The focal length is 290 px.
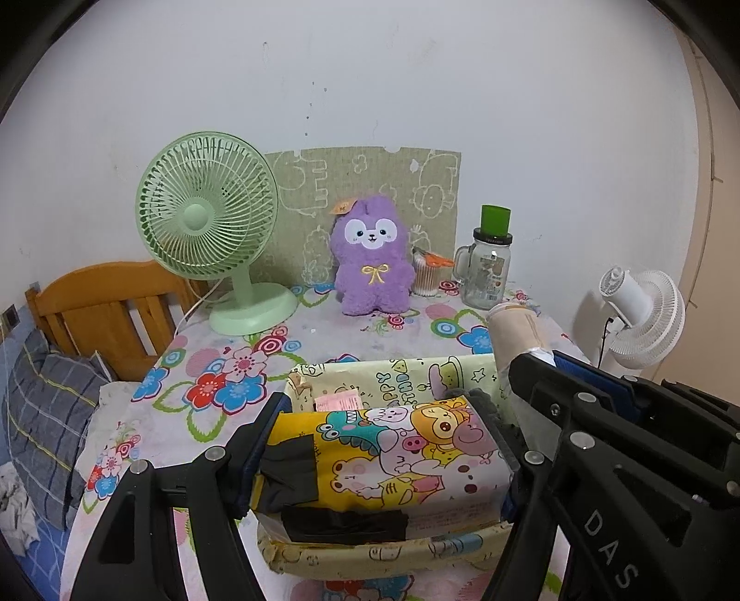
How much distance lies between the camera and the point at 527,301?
53.2 centimetres

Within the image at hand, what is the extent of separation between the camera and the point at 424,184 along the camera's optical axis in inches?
20.31

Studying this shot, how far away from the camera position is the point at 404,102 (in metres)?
0.42

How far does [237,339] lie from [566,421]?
0.46 metres

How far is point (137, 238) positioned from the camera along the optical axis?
0.49 m

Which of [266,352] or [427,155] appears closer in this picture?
[266,352]

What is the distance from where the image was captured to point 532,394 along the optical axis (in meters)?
0.09

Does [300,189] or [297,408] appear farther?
[300,189]

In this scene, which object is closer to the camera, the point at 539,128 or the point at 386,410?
the point at 386,410

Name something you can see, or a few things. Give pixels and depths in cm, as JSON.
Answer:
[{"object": "green lid", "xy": [496, 221], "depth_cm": 42.8}, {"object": "yellow cartoon-print soft pack", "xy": [389, 453], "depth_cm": 8.2}, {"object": "purple plush toy", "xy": [373, 264], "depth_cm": 46.4}, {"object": "pale yellow storage box", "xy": [398, 375], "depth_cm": 23.4}, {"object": "green desk fan", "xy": [208, 222], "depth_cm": 30.4}, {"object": "cotton swab cup", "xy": [426, 278], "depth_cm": 53.2}]

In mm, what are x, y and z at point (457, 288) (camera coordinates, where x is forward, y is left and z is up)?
(580, -178, 73)

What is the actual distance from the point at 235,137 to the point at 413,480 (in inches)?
15.26

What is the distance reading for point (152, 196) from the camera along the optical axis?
26.9cm

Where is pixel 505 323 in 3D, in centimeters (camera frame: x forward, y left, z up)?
(13.4, -6.8, 0.0)

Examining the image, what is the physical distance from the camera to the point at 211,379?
349 mm

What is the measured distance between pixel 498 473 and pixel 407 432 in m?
0.03

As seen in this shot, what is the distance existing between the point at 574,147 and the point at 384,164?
478 millimetres

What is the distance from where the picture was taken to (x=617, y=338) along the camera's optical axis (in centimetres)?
55.6
